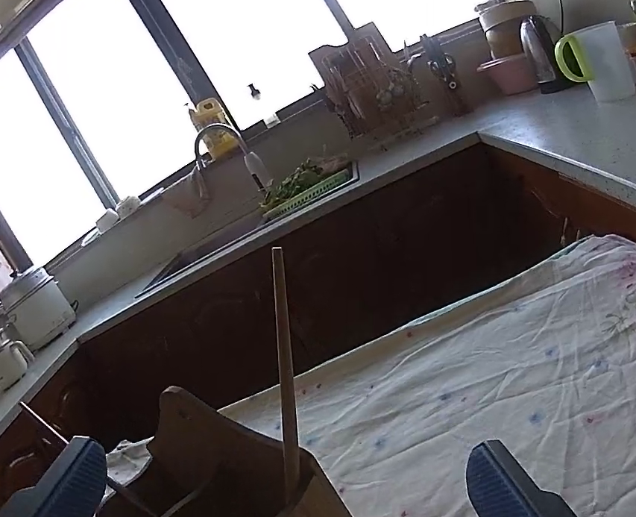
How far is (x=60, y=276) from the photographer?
1989 mm

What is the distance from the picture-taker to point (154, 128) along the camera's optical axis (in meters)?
1.936

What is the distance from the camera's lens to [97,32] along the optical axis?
1789 millimetres

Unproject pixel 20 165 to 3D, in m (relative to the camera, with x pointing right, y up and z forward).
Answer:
(-1.521, 0.530, 1.993)

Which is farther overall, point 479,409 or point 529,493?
point 479,409

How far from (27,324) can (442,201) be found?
63.77 inches

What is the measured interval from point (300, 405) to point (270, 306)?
33.61 inches

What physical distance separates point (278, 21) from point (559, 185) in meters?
1.455

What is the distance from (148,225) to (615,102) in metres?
1.738

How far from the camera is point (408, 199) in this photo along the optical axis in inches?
47.34

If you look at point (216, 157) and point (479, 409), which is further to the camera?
point (216, 157)

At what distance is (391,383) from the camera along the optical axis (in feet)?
1.467

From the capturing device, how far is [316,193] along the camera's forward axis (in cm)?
133.6

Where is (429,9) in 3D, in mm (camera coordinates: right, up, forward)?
(470, 1039, 1668)

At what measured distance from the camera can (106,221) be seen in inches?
75.09

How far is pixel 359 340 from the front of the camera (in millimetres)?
1357

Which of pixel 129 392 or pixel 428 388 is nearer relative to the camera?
pixel 428 388
